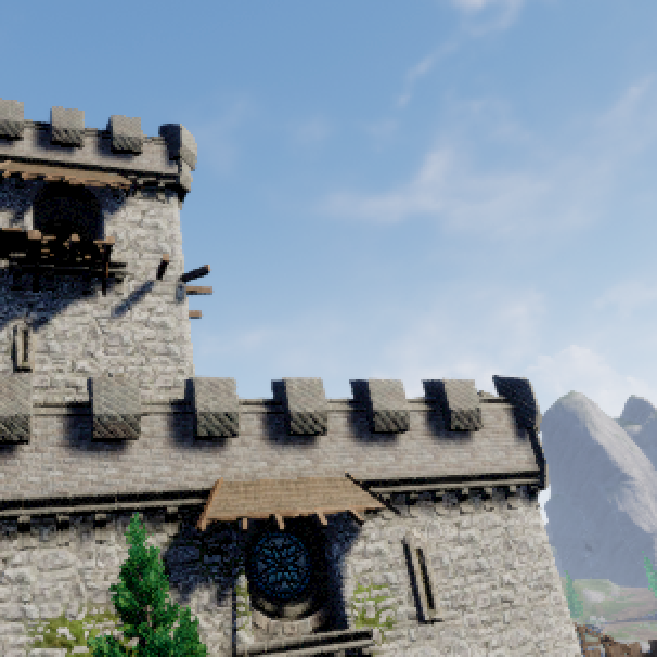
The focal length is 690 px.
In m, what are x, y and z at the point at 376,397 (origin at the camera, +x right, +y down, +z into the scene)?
(1.50, 2.39, 23.31)

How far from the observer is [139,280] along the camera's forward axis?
29017mm

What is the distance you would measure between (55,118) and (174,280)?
889cm

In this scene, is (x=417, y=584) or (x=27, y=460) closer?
(x=27, y=460)

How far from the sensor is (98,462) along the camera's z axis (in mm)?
19139

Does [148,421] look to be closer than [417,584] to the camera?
Yes

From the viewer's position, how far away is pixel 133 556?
1512cm

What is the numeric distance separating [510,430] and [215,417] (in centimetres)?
1120

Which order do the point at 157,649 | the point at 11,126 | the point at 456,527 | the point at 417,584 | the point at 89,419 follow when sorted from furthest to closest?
the point at 11,126, the point at 456,527, the point at 417,584, the point at 89,419, the point at 157,649

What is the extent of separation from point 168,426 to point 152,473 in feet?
5.07

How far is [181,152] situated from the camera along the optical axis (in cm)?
3197

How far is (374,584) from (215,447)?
6.43 meters

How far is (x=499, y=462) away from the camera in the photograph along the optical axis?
2477cm

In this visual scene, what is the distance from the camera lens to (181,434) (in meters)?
20.5

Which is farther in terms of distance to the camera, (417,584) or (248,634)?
(417,584)

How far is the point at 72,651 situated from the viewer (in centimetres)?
1708

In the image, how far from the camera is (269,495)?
20382 mm

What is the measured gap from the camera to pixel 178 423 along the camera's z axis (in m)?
20.6

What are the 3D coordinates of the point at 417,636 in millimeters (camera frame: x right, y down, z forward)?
(2618, 9404, 20995)

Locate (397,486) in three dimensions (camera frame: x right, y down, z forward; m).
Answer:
(2.19, 5.26, 22.84)

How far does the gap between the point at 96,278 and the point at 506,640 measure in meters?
20.3

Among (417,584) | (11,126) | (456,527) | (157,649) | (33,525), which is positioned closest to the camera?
(157,649)

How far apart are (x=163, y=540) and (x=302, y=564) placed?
4629mm
